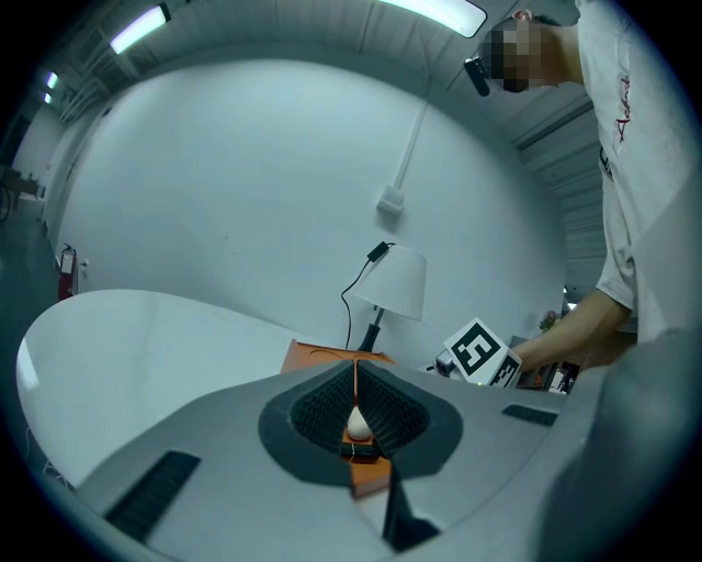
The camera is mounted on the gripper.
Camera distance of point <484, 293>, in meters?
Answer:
0.707m.
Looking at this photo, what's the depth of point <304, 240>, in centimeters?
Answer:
56.3cm.
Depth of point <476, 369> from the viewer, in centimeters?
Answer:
15.2cm.
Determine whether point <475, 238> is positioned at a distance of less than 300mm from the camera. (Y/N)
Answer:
N.
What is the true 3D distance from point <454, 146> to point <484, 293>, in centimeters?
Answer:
82.5cm.
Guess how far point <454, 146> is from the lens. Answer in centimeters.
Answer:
70.1cm.
